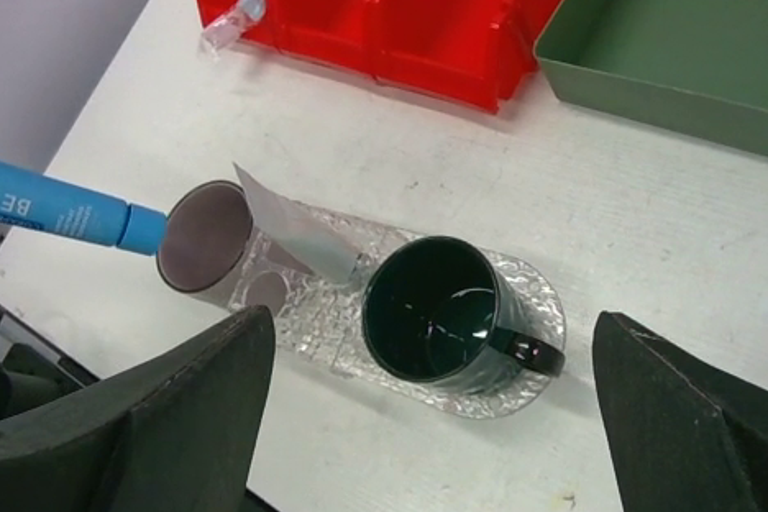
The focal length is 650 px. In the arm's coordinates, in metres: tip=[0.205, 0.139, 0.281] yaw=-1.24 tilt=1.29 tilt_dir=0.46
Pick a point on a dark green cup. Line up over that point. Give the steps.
Dark green cup: at (443, 322)
Spot straight below the gripper: (624, 440)
Gap right in the image ≈ -0.114 m
Gap up in the image ≈ 0.081 m
Image right, in the arm's axes = (cos(yaw), sin(yaw)) = (cos(-1.24), sin(-1.24)) = (0.325, -0.946)
Image up, in the arm's axes = (-sin(yaw), cos(yaw)) = (0.946, 0.325)
Move = gap right × image right + gap up × image up = -0.114 × (0.325, -0.946) + 0.081 × (0.946, 0.325) = (0.040, 0.134) m
Target = tip + move = (0.205, 0.139) + (0.040, 0.134) = (0.245, 0.273) m
Length of the move = √(0.040² + 0.134²) = 0.140 m
Lined up to begin with (within 0.02 m)? 0.140 ≥ 0.02, so no
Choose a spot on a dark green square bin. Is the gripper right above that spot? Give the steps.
Dark green square bin: at (729, 10)
Spot straight below the gripper: (624, 440)
Gap right in the image ≈ 0.105 m
Gap up in the image ≈ 0.294 m
Image right, in the arm's axes = (cos(yaw), sin(yaw)) = (cos(-1.24), sin(-1.24)) = (0.325, -0.946)
Image up, in the arm's axes = (-sin(yaw), cos(yaw)) = (0.946, 0.325)
Move = gap right × image right + gap up × image up = 0.105 × (0.325, -0.946) + 0.294 × (0.946, 0.325) = (0.312, -0.004) m
Target = tip + move = (0.205, 0.139) + (0.312, -0.004) = (0.517, 0.135) m
Length of the move = √(0.312² + (-0.004)²) = 0.312 m
Lined up (within 0.02 m)? 0.312 ≥ 0.02, so no
